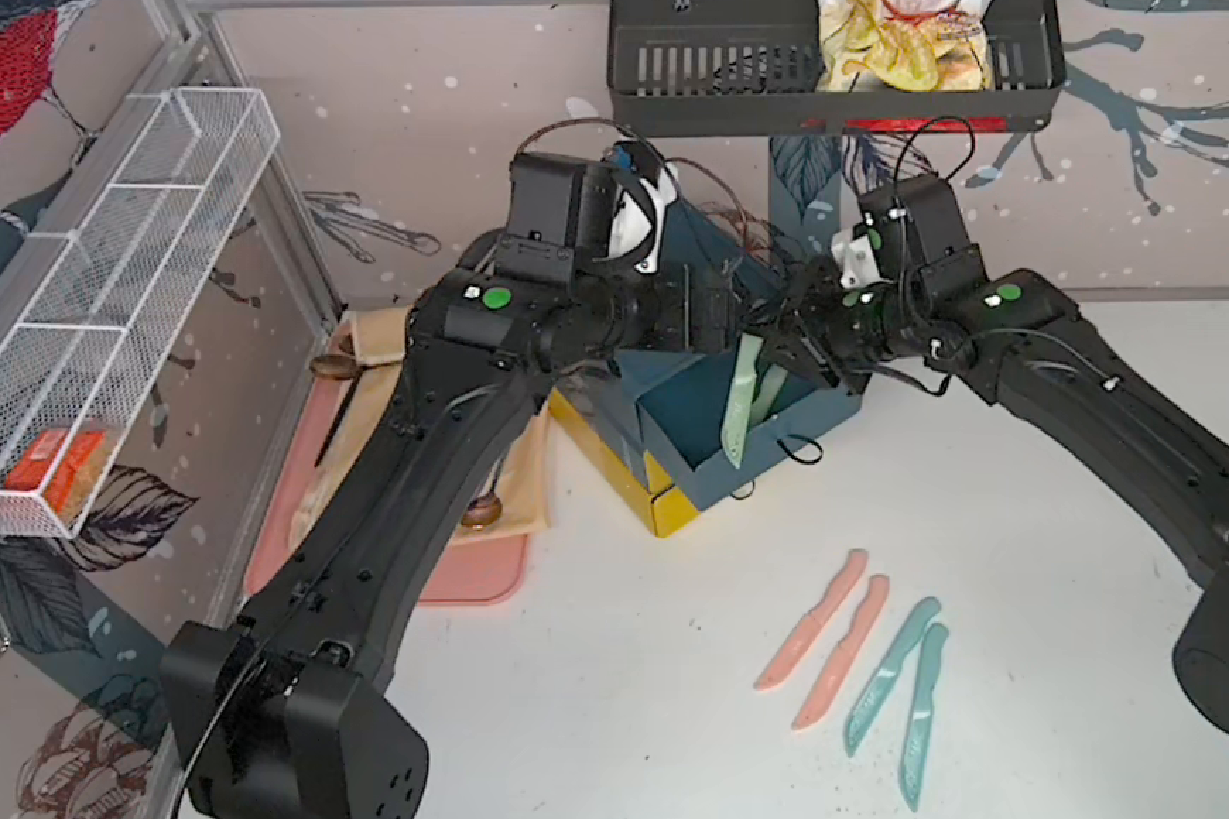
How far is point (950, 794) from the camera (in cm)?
86.7
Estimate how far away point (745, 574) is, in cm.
99.7
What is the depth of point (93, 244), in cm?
80.0
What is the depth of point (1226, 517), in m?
0.544
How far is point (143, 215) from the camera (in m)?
0.868
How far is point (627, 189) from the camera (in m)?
0.645
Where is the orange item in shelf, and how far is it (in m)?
(69, 483), 0.668 m
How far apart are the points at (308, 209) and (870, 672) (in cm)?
81.1
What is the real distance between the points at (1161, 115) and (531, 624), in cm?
85.4
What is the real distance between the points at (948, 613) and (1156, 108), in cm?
59.3
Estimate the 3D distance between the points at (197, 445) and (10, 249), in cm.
29.4
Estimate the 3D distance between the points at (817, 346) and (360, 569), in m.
0.394
